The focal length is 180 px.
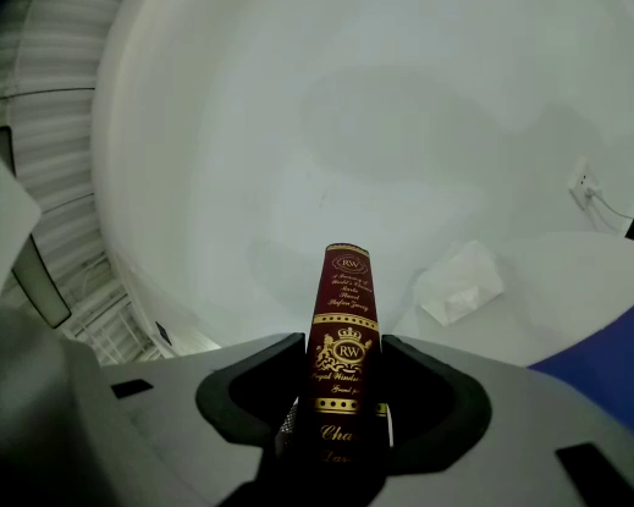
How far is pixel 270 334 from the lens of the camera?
65.1 centimetres

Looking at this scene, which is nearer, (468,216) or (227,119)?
(468,216)

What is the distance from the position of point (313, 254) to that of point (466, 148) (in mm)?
375

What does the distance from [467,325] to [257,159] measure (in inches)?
25.06

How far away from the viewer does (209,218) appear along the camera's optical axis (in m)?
0.491

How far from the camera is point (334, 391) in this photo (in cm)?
8.3

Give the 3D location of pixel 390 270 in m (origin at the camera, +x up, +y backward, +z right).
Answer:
(-0.039, -0.381, 0.159)

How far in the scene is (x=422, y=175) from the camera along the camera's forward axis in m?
0.273

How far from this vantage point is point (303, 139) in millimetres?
317

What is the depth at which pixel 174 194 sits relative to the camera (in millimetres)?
502

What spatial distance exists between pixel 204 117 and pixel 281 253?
0.396 meters

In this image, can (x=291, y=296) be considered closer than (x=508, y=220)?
No

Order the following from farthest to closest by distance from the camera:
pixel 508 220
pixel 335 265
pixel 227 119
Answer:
pixel 227 119 → pixel 508 220 → pixel 335 265

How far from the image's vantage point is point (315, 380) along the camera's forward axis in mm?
89

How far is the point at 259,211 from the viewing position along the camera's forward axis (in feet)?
1.395

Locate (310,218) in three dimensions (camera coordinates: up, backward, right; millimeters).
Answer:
(76, -389, -14)

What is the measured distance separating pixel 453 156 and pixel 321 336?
33.9cm

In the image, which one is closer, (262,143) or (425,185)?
(425,185)

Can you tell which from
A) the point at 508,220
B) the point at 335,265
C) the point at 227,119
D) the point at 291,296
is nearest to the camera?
the point at 335,265

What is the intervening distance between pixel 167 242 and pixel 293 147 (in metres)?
0.635

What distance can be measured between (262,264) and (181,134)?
1.423 feet

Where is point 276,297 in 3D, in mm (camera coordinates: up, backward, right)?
(-131, -542, -121)

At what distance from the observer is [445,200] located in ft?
0.914
